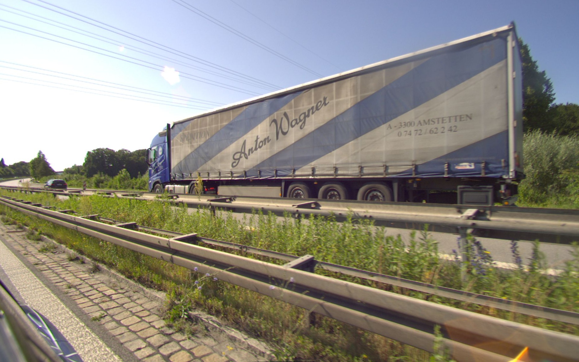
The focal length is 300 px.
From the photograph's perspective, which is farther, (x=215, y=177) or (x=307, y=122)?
(x=215, y=177)

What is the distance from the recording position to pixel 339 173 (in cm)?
845

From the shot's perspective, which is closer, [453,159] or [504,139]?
[504,139]

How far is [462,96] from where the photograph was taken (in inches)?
257

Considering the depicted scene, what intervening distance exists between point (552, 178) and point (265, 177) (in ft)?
24.4

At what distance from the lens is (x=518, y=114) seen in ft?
19.2

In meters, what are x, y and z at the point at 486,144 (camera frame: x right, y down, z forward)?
(4.21, -0.73, 6.28)

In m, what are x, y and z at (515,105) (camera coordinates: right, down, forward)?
(4.56, -1.43, 5.95)

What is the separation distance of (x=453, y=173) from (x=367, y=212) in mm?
3968

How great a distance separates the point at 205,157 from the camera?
501 inches

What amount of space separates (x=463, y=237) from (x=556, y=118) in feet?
15.0

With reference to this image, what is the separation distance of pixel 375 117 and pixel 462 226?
5.50 metres

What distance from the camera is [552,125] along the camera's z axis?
5522 millimetres

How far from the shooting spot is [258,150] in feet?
35.0

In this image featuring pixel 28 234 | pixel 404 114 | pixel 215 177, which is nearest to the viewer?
pixel 404 114

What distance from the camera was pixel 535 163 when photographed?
565cm

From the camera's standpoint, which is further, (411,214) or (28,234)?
(28,234)

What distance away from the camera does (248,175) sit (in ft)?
36.0

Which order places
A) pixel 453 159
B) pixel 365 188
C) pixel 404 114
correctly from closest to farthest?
pixel 453 159 → pixel 404 114 → pixel 365 188

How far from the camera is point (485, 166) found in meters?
6.22

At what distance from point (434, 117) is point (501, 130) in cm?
132

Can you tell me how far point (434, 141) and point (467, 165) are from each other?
2.86 ft

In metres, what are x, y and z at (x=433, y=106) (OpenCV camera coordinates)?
(3.41, -1.62, 6.90)
